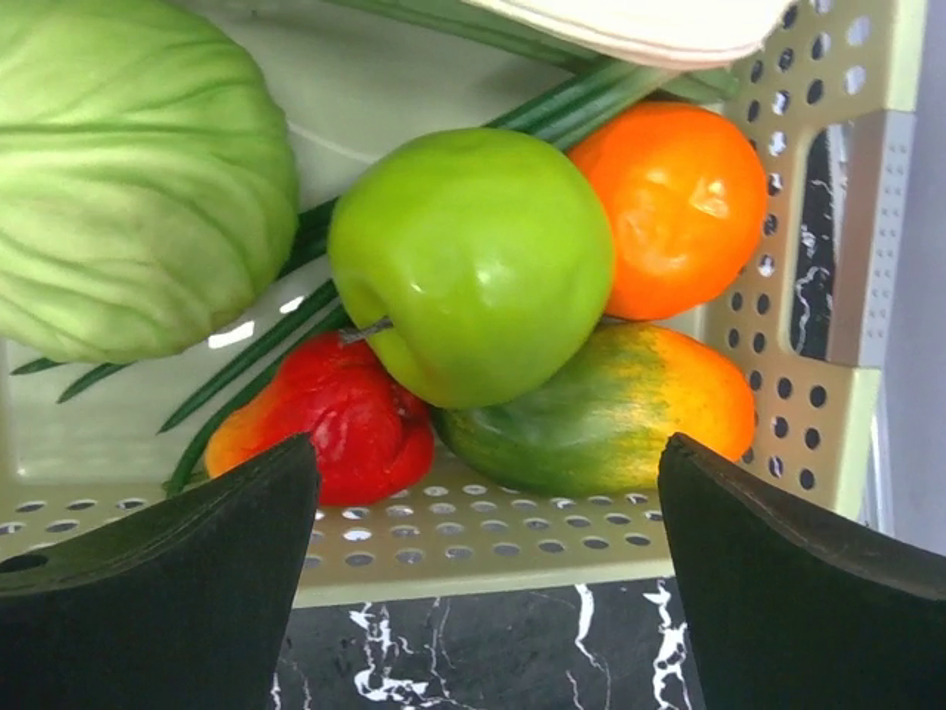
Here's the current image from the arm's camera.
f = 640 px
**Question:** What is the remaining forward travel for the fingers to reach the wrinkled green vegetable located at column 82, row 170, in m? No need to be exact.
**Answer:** 0.04 m.

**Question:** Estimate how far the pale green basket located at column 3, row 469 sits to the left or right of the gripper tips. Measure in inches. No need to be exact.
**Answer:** Left by 6 in.

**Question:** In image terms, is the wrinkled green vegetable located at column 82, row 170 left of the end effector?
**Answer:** Yes.

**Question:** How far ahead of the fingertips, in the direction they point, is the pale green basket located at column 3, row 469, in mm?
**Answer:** 30 mm.

